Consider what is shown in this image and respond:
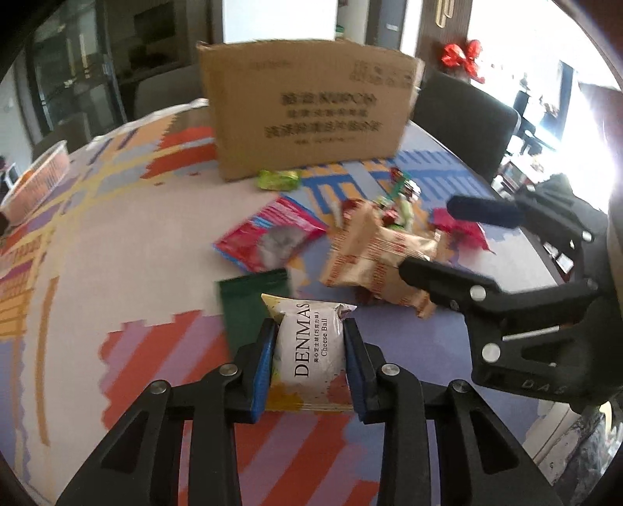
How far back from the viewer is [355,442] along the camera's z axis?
112mm

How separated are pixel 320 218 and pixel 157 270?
0.153 m

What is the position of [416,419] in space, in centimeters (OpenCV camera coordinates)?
(3.0, 4.3, 5.2)

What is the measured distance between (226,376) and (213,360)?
7.7 centimetres

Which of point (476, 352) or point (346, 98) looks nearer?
point (476, 352)

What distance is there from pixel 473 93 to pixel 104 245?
36.91 inches

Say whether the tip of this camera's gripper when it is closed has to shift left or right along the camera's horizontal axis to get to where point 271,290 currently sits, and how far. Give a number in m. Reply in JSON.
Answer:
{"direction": "left", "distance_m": 0.024}

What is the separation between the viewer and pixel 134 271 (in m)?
0.173

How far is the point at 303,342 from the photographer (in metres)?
0.104

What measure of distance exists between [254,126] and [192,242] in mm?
124

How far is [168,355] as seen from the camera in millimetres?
136

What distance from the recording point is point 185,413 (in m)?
0.062

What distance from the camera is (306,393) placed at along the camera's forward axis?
97mm

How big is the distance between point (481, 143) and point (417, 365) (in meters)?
0.706

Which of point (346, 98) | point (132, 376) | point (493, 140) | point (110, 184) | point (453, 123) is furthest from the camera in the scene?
point (453, 123)

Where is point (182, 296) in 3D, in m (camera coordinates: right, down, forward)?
(-0.096, 0.024, 0.163)

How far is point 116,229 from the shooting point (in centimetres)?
20.3

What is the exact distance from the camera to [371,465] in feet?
0.333

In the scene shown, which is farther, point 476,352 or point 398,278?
point 398,278

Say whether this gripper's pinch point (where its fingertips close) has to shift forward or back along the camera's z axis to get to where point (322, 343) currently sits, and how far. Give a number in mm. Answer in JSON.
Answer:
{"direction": "back", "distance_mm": 26}

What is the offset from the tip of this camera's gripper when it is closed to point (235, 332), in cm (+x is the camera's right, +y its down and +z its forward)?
(-4.6, 0.8, 1.1)

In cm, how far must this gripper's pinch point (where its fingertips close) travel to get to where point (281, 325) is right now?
2.4

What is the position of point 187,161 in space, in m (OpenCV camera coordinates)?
(-0.167, -0.142, 0.278)

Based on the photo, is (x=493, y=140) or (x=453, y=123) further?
(x=453, y=123)

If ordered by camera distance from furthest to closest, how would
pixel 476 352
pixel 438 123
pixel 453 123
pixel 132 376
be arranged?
1. pixel 438 123
2. pixel 453 123
3. pixel 132 376
4. pixel 476 352

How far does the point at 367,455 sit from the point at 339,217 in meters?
0.192

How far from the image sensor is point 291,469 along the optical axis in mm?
101
